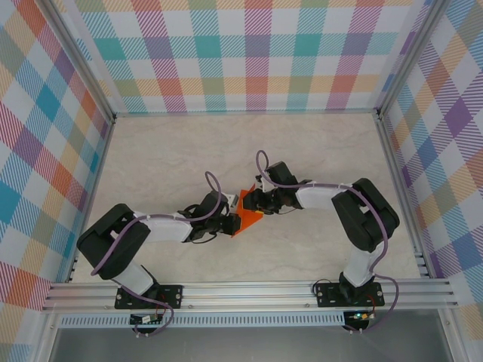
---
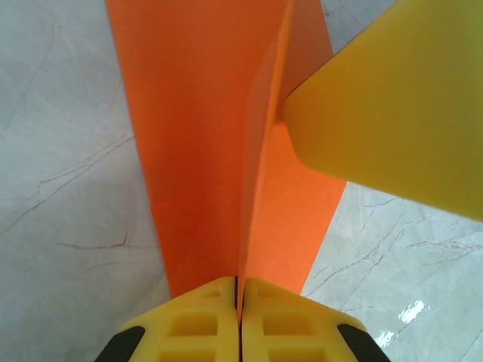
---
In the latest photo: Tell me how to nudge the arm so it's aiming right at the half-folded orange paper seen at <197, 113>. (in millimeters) 14 mm to the left; 49 mm up.
